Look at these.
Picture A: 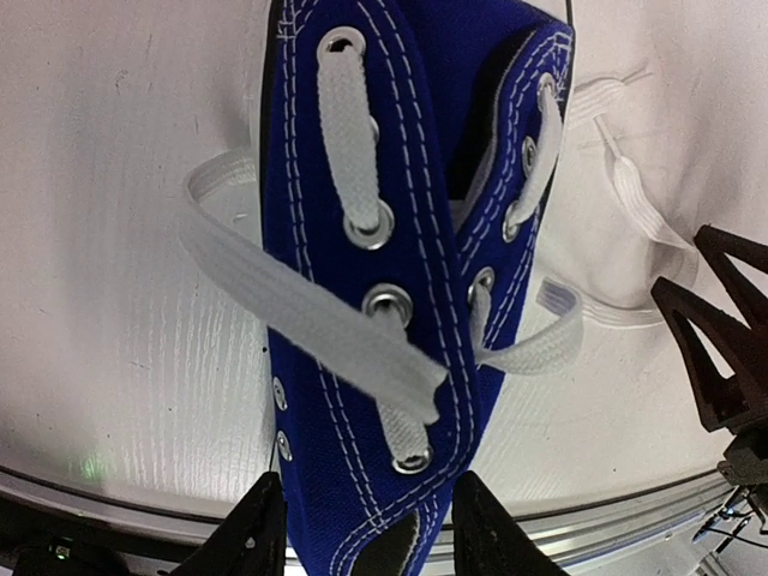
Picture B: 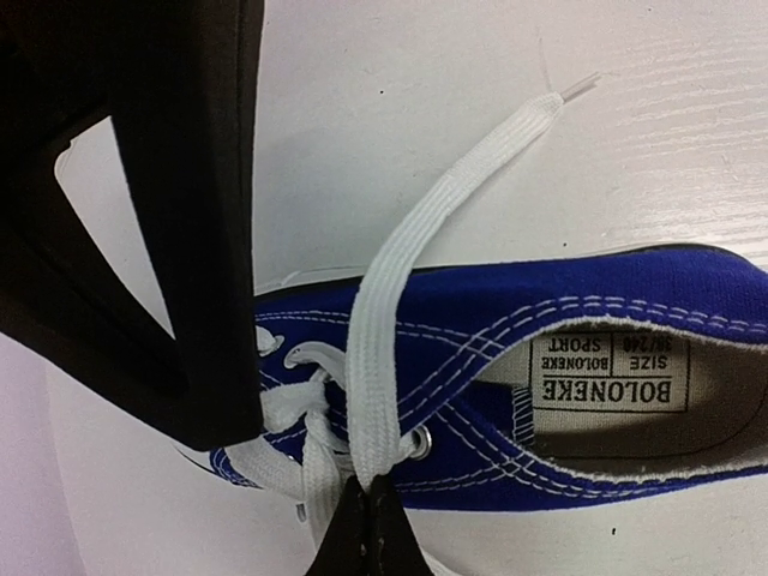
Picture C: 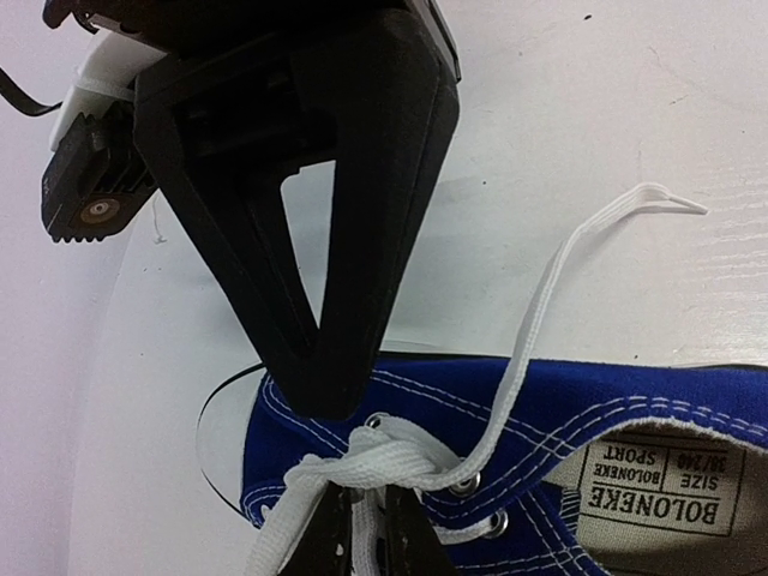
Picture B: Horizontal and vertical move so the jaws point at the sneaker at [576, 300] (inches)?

right: 1.5, up: 2.1

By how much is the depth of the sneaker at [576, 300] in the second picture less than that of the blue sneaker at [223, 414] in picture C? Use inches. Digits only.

3.7

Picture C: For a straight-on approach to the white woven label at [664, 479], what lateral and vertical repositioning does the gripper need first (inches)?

right: 3.2, down: 0.0

